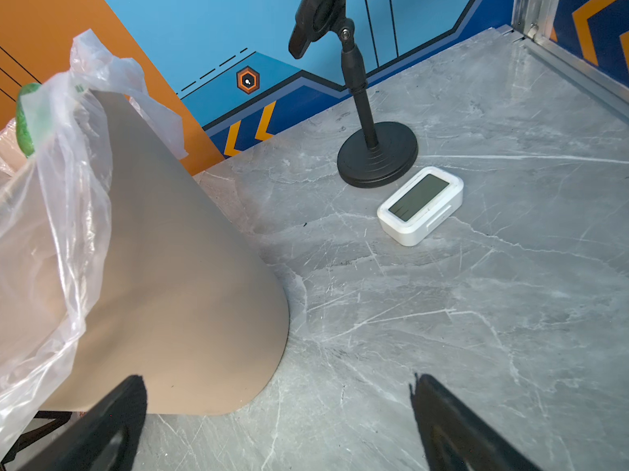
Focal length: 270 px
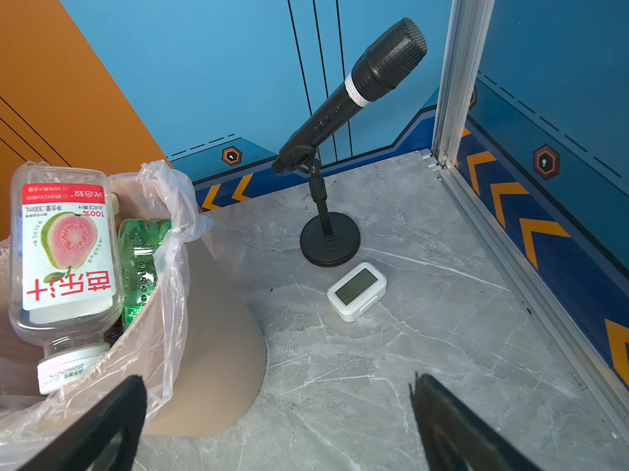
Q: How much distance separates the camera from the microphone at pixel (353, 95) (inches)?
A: roughly 11.2 in
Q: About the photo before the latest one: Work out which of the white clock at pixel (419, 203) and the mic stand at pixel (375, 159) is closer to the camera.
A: the white clock
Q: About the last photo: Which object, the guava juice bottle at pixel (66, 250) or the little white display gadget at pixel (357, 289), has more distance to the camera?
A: the little white display gadget
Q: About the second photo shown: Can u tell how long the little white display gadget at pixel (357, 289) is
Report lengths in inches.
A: roughly 3.6 in
